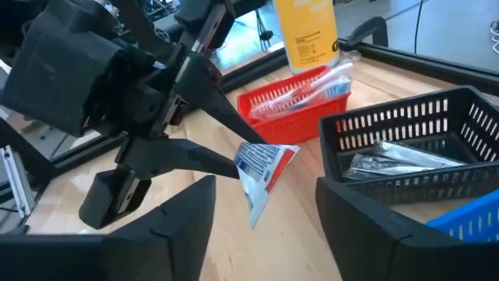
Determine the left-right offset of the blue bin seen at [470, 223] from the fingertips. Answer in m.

Close to 0.134 meters to the right.

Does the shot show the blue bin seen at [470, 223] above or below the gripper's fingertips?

The blue bin seen at [470, 223] appears below the gripper's fingertips in the shot.

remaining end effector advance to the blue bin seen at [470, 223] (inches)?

1.5 inches along the approach axis.

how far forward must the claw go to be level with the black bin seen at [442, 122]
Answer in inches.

Estimated 6.7 inches.

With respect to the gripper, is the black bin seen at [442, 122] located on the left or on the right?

From what I can see, right.

